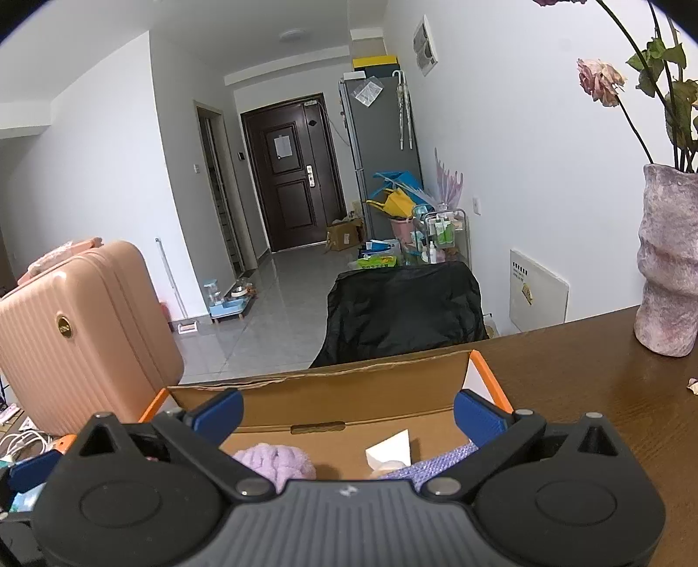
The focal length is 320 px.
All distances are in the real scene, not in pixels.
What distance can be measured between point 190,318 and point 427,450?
9.119ft

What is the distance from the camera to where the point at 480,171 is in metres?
1.355

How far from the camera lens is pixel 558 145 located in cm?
70.6

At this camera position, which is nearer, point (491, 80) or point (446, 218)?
point (491, 80)

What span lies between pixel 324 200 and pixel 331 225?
1.720ft

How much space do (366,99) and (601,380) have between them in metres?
2.718

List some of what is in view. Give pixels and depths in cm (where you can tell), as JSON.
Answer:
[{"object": "black-covered chair", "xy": [402, 314], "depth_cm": 106.2}, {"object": "box", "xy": [349, 392], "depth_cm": 30.3}, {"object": "mottled vase", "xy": [668, 261]}]

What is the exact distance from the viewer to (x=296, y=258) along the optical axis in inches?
160.96

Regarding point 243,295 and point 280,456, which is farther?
point 243,295

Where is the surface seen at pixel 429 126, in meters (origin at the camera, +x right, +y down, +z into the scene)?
(0.555, -1.308, 1.937)

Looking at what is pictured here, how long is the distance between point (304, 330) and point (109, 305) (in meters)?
2.040

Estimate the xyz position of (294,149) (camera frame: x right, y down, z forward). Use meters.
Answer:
(-0.760, -2.256, 3.978)

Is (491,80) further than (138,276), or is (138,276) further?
(491,80)

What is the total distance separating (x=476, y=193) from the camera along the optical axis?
1477 millimetres

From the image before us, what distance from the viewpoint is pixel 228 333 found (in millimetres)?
2502

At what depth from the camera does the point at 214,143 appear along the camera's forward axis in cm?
320.7

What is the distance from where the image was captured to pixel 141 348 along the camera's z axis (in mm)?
324

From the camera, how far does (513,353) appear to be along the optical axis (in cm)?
37.3
